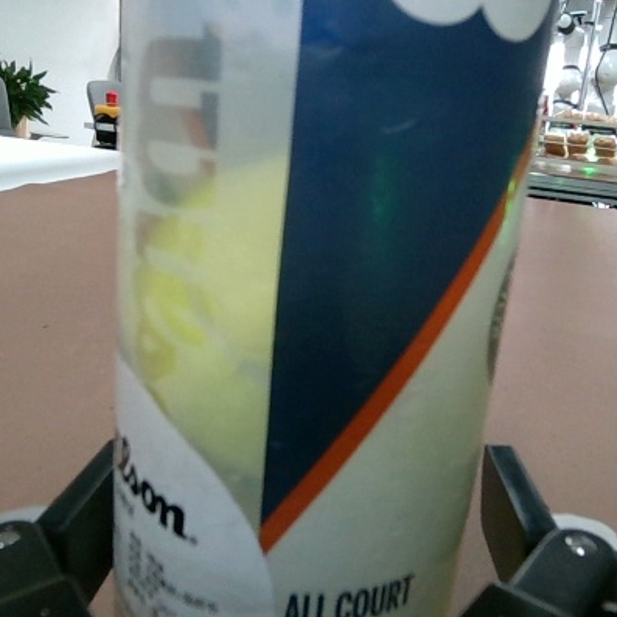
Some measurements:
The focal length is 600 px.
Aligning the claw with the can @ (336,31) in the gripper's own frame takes 0.3in to the right and 3.8in up.
